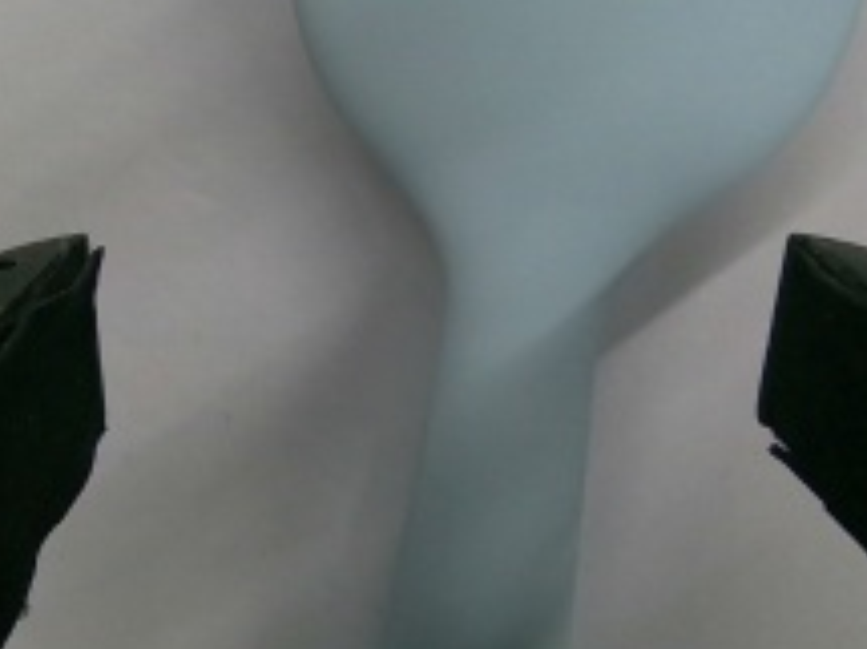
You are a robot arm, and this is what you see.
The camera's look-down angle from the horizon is 87 degrees.
